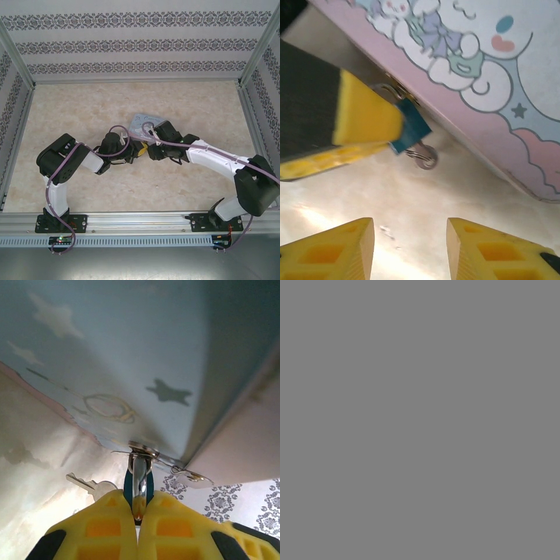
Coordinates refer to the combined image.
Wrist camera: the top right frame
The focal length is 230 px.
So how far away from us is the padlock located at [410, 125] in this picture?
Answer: 12.3 centimeters, roughly.
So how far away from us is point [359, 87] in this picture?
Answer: 10.2 centimeters, roughly.
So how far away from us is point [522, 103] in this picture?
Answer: 9.3 centimeters, roughly.
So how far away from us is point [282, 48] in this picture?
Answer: 9.4 centimeters, roughly.
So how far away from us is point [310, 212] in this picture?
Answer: 17.7 centimeters, roughly.
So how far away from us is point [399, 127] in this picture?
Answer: 12.2 centimeters, roughly.
